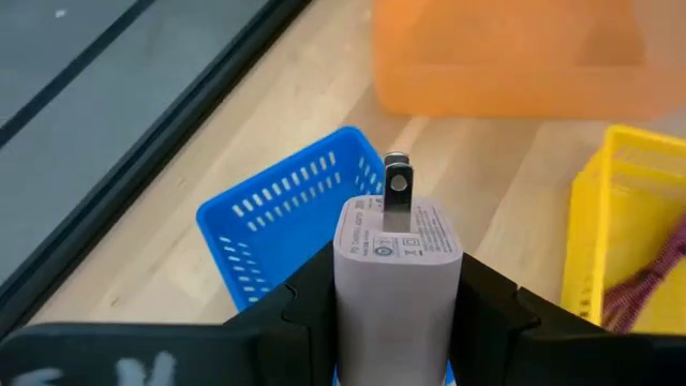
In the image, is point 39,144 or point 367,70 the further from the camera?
point 39,144

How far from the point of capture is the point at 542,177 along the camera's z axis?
0.269 m

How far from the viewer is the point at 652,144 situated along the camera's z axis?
0.215m

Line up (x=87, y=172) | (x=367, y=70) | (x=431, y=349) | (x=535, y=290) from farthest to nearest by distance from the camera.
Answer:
(x=87, y=172), (x=367, y=70), (x=535, y=290), (x=431, y=349)

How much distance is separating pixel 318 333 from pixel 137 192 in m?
0.254

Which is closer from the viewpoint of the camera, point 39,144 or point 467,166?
point 467,166

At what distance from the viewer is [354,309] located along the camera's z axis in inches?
2.88

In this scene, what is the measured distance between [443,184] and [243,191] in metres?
0.149

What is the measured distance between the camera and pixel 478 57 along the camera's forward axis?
0.307 m

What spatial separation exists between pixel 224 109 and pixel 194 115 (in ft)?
0.086

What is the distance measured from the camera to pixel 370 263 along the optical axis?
0.070m

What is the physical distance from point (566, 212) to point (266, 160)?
0.768 ft

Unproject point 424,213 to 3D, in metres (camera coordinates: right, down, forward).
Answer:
(0.020, 0.004, 0.090)

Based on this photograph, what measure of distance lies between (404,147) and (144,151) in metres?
0.204

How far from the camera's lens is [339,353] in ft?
0.263

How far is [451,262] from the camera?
7.0 centimetres

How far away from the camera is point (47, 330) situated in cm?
3.6

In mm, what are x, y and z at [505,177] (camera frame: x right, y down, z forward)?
(124, -15, 270)

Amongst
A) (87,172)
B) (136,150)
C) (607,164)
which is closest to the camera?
(607,164)

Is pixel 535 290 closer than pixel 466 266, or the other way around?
pixel 466 266

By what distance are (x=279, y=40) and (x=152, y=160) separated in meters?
0.156

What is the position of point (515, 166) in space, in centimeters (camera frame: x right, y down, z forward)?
(13.3, -2.4, 27.3)

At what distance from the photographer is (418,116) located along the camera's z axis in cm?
29.1
